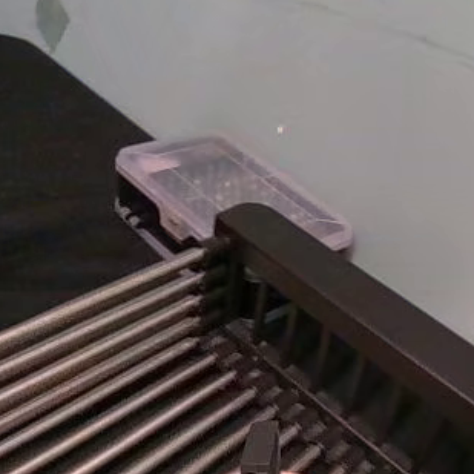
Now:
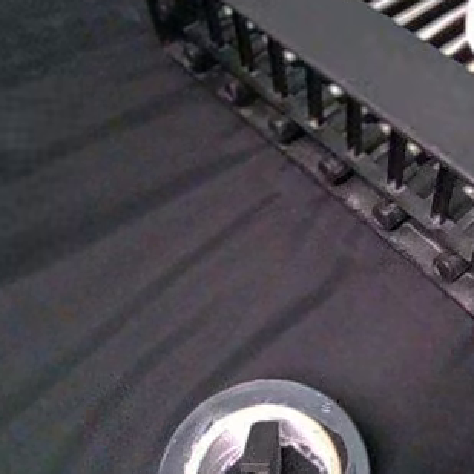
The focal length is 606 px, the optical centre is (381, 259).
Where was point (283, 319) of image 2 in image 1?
out of view
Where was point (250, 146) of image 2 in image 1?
out of view
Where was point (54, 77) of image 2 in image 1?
out of view
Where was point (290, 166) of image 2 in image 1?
out of view
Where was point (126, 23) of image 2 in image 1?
out of view
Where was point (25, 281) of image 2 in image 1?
out of view
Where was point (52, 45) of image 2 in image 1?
out of view
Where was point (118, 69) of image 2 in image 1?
out of view
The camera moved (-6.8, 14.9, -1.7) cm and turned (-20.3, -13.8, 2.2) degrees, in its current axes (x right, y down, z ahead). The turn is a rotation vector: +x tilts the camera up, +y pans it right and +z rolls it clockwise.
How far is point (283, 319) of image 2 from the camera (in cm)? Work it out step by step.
In image 1: out of view, so can't triangulate
Depth by eye ~ 22.3 cm
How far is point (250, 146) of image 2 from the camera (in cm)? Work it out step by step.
In image 1: out of view, so can't triangulate
Depth by eye ~ 27.1 cm
